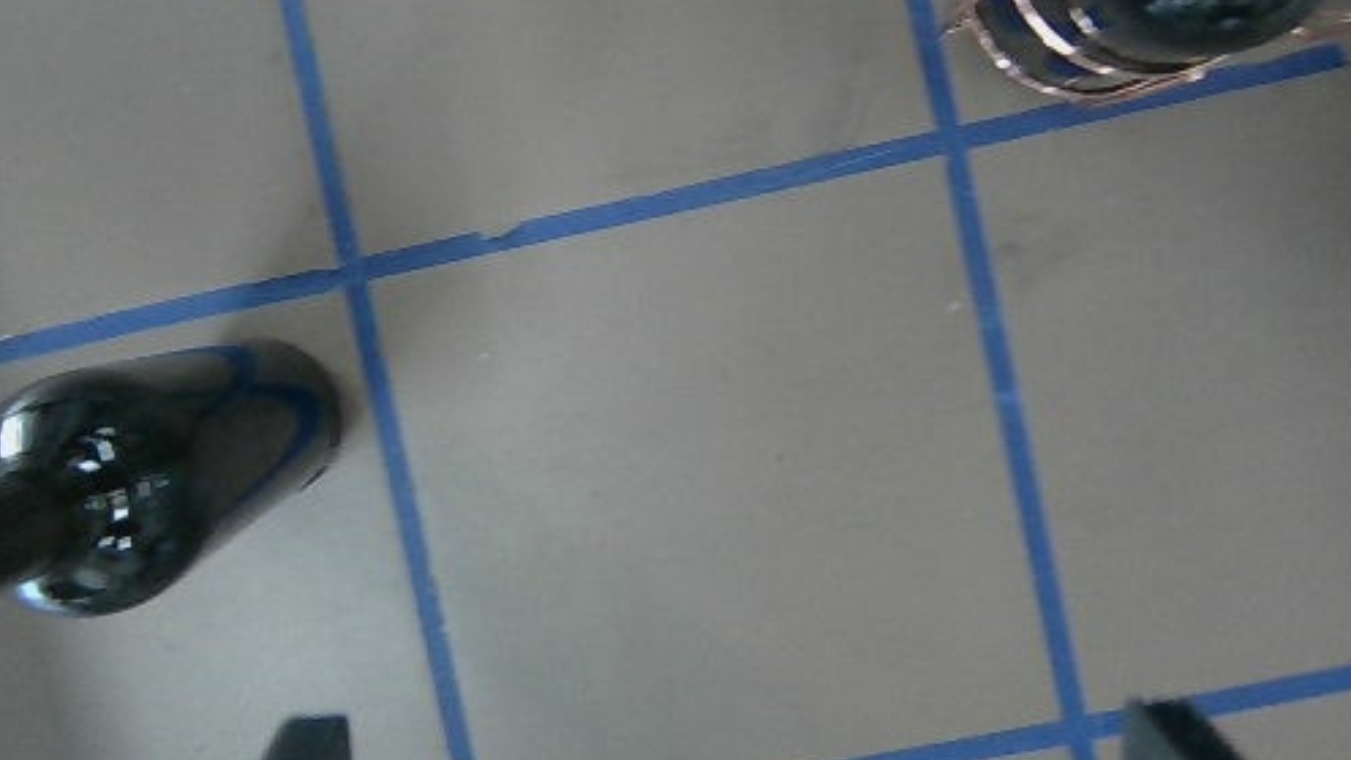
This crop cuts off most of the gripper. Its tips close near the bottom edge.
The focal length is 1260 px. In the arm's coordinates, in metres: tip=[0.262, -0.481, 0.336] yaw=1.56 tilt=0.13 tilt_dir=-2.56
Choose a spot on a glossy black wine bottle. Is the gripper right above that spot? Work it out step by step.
Glossy black wine bottle: pixel (118, 472)
Spot straight below the gripper: (731, 424)
Gap right in the image ≈ -0.165 m
Gap up in the image ≈ 0.008 m (as if seen from straight overhead; perspective puts the point's pixel below the landing spot)
Image right, in the arm's axes = (cos(yaw), sin(yaw)) = (cos(1.56), sin(1.56)) = (0.011, 1.000)
Image up, in the arm's axes = (-sin(yaw), cos(yaw)) = (-1.000, 0.011)
Move = gap right × image right + gap up × image up = -0.165 × (0.011, 1.000) + 0.008 × (-1.000, 0.011) = (-0.010, -0.165) m
Goal = tip + move = (0.262, -0.481) + (-0.010, -0.165) = (0.252, -0.646) m
Distance to move = √((-0.010)² + (-0.165)²) = 0.165 m
Lined up (within 0.02 m)? 0.165 ≥ 0.02, so no
